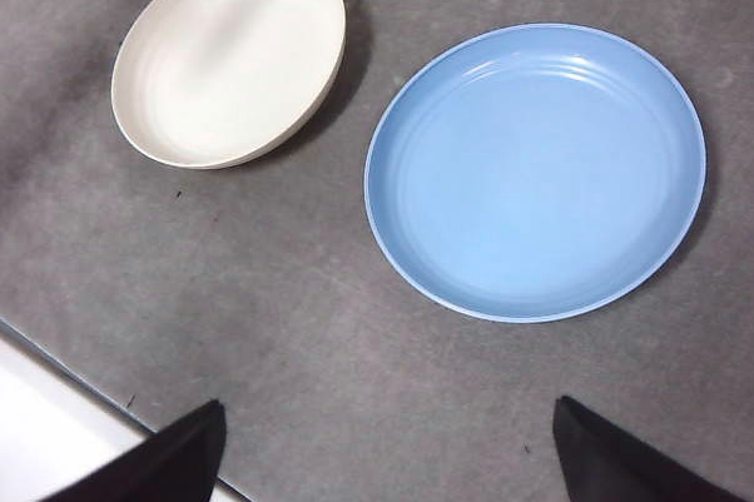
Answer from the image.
Q: Quick sanity check: is the blue plate @ column 536, row 160 closer than 18 in to the end effector tips? True or false?
A: True.
Q: The white plate @ column 224, row 64 sits on which side of the fingers, left or right?
A: Left.
Q: From the tips of the fingers, how far forward along the approach axis is the white plate @ column 224, row 64?
A: 15 in.
